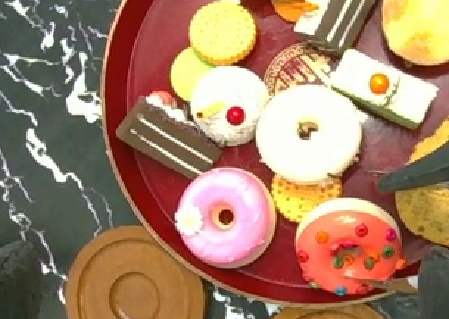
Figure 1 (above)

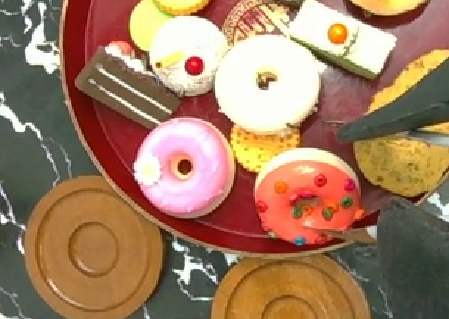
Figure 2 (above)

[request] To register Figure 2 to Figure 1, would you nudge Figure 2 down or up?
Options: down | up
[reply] down
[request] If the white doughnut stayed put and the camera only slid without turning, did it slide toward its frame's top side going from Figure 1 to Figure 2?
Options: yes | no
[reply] no
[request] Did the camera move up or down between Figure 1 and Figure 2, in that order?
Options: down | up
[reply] down
